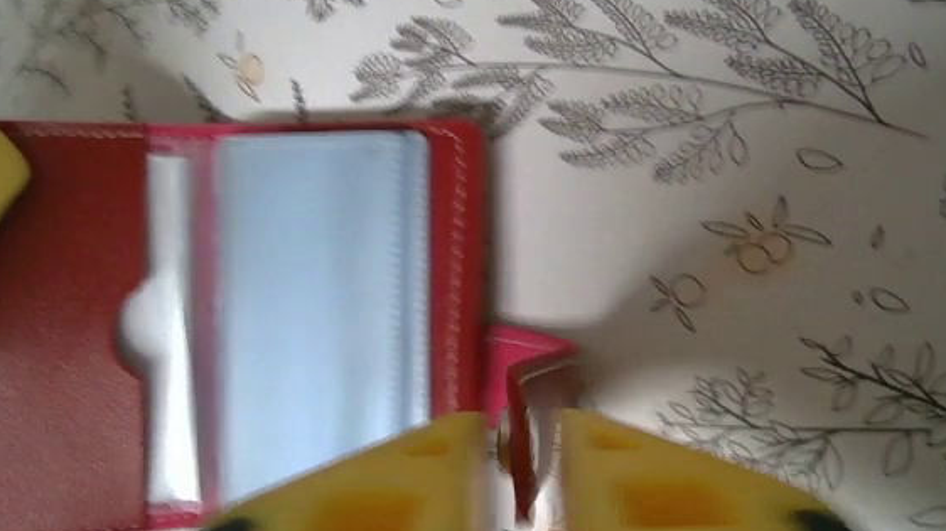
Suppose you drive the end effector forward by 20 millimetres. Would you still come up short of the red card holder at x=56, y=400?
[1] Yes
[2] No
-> [1] Yes
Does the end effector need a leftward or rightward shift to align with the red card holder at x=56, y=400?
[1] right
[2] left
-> [2] left
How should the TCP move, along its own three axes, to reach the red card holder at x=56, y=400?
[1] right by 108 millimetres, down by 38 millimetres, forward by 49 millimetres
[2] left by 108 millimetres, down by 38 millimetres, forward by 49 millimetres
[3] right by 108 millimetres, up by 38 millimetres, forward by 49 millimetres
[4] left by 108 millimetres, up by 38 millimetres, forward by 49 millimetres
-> [2] left by 108 millimetres, down by 38 millimetres, forward by 49 millimetres
